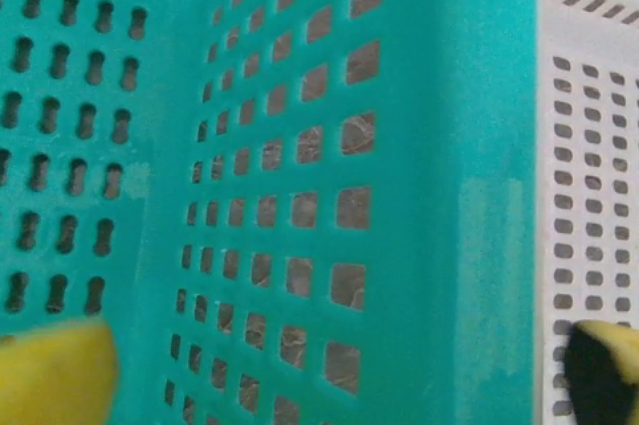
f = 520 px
Prompt: Determine the vertical component, in the gripper camera image, of the teal basket at (x=495, y=102)'s offset from the gripper's pointing line. Measure in cm. Tell me briefly.
Response: Moving 5.1 cm up aligns it.

Prompt: Looking at the image, how far left or right of the fingertips is the teal basket at (x=495, y=102)? Measure in cm. Tell me briefly.
Response: 1.8 cm to the right.

